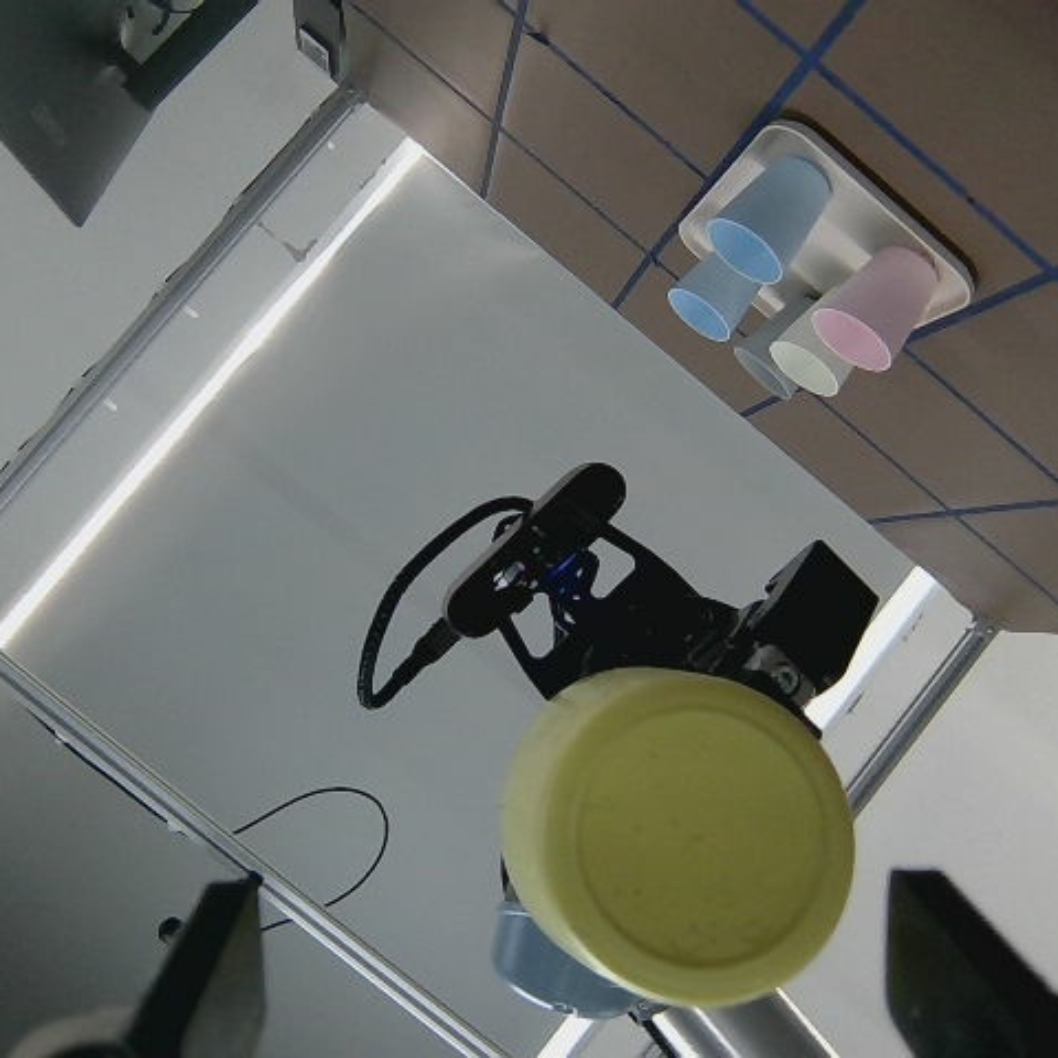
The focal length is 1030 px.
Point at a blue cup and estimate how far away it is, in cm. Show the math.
Position in the image: (763, 225)
Opposite edges: (745, 187), (801, 243)
Size in pixels = sqrt((801 - 745)^2 + (243 - 187)^2) = 79 px
Real size: about 6.5 cm
Distance = focal length * real size / size in pixels = 1030 * 6.5 / 79 = 84.7 cm
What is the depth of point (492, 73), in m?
1.099
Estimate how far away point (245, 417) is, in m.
2.539
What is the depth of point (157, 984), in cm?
11.8
